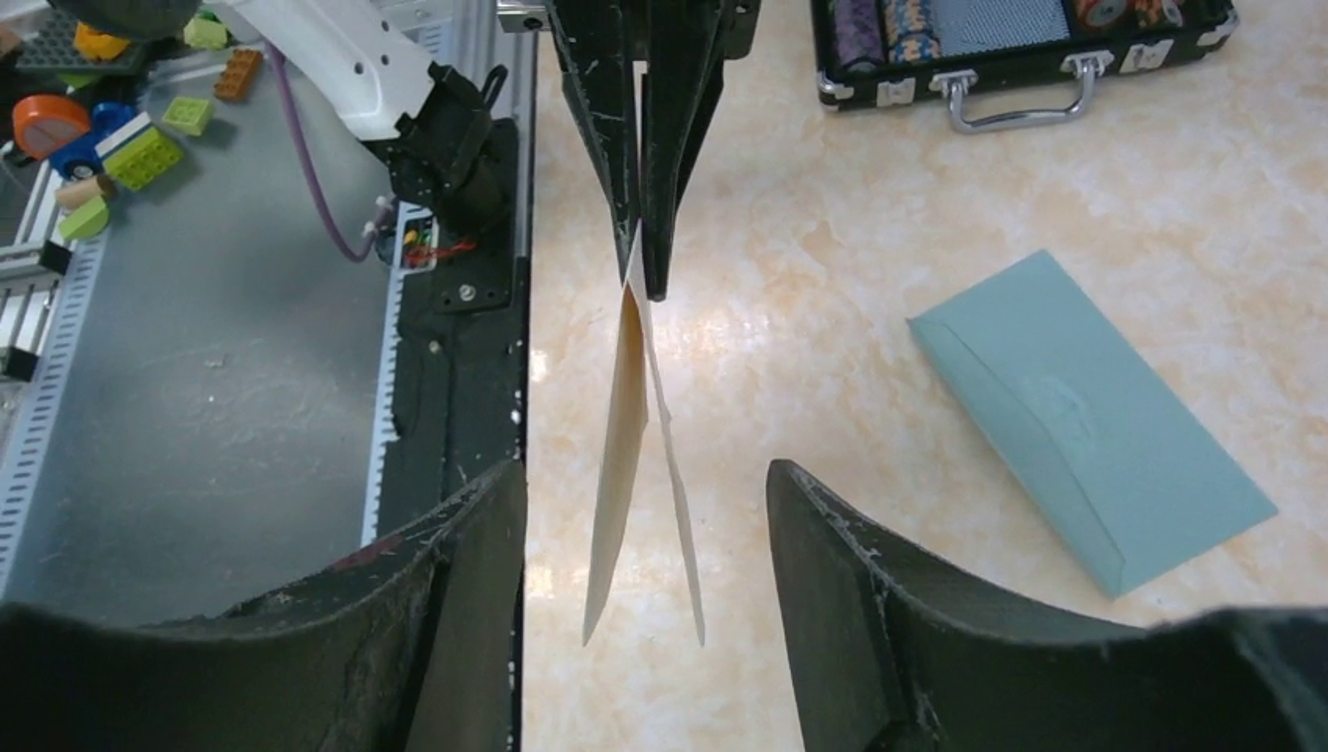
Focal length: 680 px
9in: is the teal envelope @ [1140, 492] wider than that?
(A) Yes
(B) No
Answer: B
